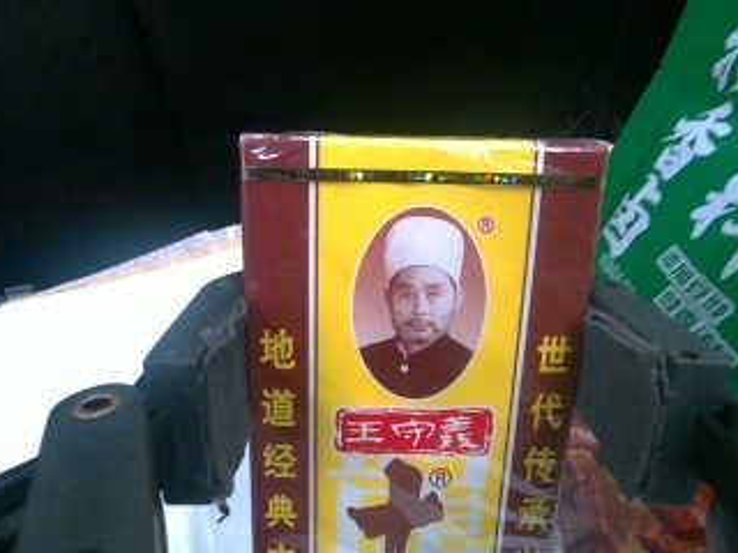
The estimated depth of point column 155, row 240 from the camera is 119.1cm.
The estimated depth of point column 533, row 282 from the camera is 8.6cm.
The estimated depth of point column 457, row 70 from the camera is 125.2cm.
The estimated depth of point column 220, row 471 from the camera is 7.4cm.
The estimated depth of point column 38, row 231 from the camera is 103.7cm.
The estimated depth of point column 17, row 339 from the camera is 31.2cm.
